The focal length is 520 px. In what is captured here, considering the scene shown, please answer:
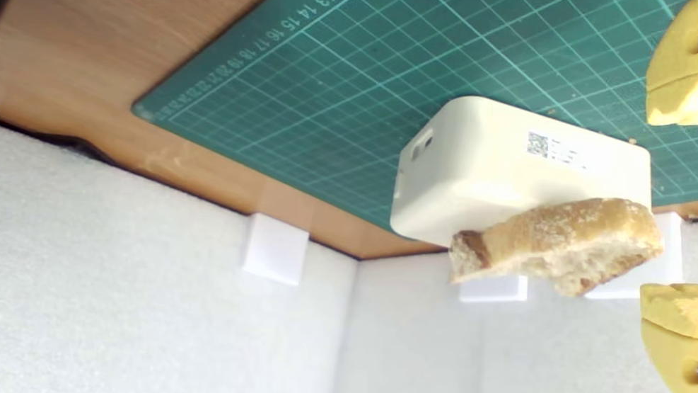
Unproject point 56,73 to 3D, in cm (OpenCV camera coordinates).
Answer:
(-21.2, -8.9, 39.4)

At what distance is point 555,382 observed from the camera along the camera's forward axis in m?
0.456

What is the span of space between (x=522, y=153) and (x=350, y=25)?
12.2cm

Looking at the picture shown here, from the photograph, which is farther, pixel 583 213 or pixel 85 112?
pixel 85 112

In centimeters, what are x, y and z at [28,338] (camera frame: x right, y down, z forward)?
(-27.9, 12.3, 46.8)

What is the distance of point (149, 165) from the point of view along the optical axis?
53.6 cm

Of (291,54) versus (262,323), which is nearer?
(291,54)

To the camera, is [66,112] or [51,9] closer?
[51,9]

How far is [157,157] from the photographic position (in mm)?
514

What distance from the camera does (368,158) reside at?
42.1 centimetres

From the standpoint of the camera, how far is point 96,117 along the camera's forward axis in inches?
17.76

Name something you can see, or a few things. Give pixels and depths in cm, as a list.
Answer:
- bread (556, 246): 27.3 cm
- block (493, 174): 29.6 cm

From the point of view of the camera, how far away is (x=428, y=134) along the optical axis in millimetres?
347

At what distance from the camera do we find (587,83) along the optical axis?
28.4 cm

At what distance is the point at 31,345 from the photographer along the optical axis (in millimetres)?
468

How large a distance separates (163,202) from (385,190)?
24.3 cm

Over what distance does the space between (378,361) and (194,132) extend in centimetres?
35.7

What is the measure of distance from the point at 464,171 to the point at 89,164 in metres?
0.389
